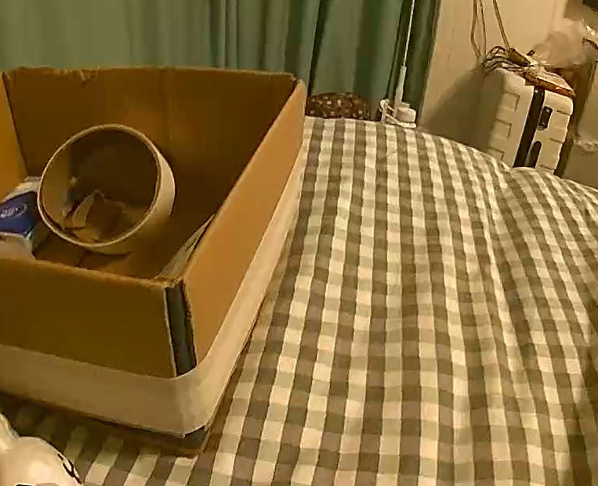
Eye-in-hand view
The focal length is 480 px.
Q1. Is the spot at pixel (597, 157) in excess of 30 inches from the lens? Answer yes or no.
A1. Yes.

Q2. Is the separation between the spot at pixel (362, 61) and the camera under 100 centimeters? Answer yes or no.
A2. No.

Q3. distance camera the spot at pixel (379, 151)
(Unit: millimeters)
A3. Depth: 416 millimeters.

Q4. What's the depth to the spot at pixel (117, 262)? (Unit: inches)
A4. Its depth is about 11.3 inches.

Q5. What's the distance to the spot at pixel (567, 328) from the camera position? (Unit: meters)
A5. About 0.264 meters.

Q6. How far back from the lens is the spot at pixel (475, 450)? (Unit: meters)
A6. Its depth is about 0.202 meters.

